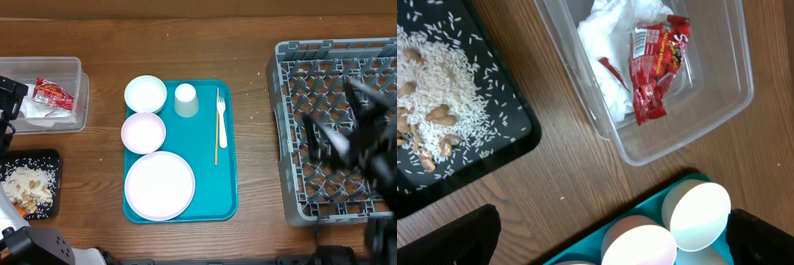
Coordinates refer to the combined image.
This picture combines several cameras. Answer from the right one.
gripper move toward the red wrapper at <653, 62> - right 50 mm, up 20 mm and forward 236 mm
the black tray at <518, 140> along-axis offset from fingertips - 195 mm
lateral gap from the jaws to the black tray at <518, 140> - left 121 mm
